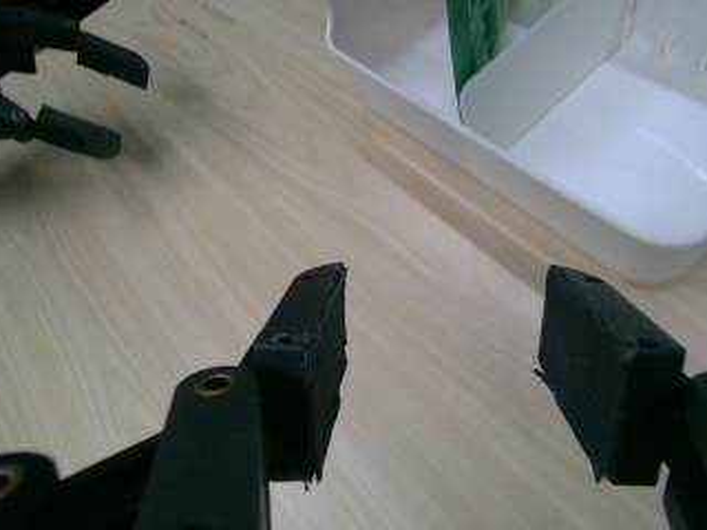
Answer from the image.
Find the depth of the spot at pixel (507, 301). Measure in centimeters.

21.8 cm

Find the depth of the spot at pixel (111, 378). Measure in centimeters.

27.2 cm

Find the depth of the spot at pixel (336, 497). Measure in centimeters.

20.3 cm

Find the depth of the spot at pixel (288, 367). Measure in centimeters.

7.1 cm

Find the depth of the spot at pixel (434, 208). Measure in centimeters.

25.6 cm

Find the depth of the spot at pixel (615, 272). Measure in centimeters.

20.3 cm

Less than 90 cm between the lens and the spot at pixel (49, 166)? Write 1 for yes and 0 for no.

1

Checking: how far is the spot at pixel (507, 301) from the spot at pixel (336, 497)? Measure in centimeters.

11.4 cm

